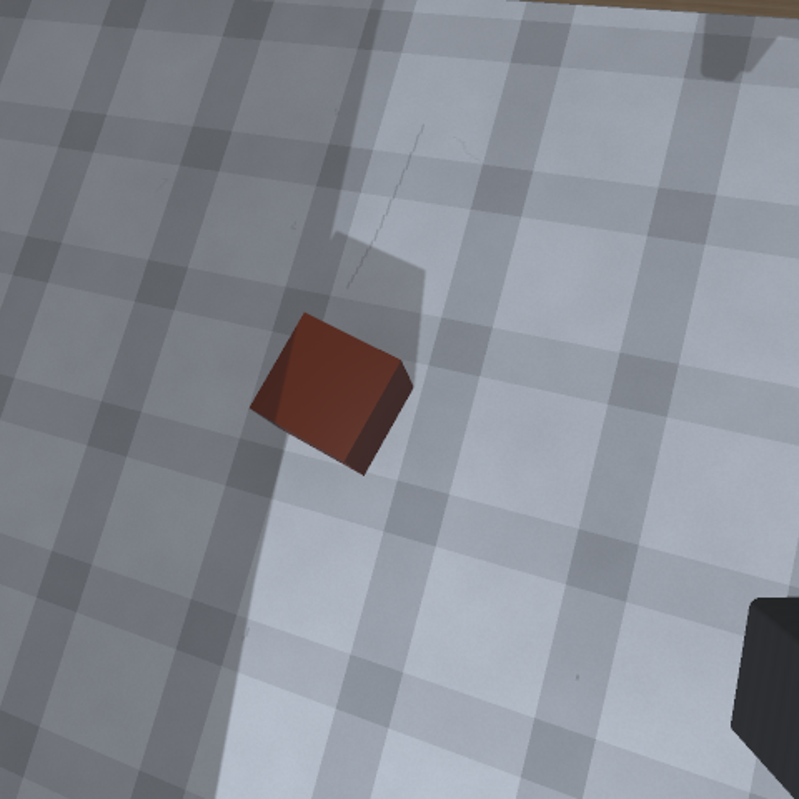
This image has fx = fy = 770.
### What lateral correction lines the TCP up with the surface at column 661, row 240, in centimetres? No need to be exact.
Right 11 cm.

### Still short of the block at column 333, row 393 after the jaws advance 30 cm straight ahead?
No.

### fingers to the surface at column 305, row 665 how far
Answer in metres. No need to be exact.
0.16 m.

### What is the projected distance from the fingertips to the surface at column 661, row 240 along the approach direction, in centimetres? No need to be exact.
16 cm.

